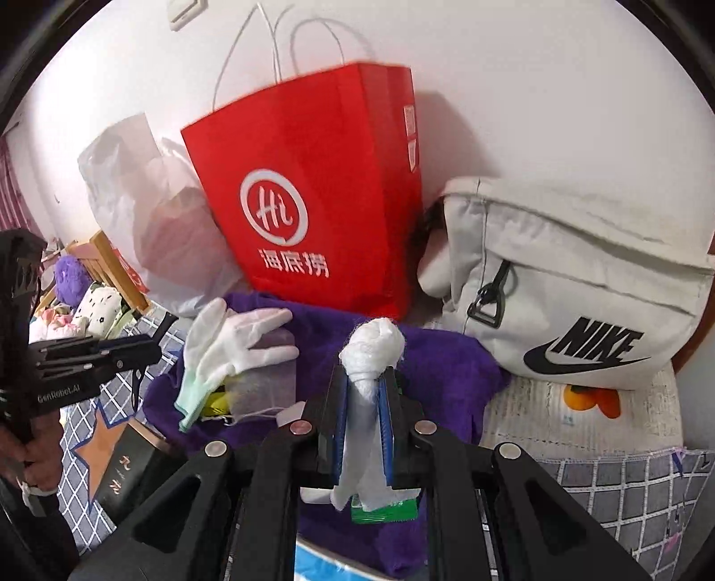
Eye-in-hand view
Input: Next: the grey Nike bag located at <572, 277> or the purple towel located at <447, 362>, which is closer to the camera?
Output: The grey Nike bag
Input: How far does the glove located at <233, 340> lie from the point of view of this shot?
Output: About 26.2 cm
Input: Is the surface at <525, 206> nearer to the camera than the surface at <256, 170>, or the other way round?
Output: The surface at <525, 206>
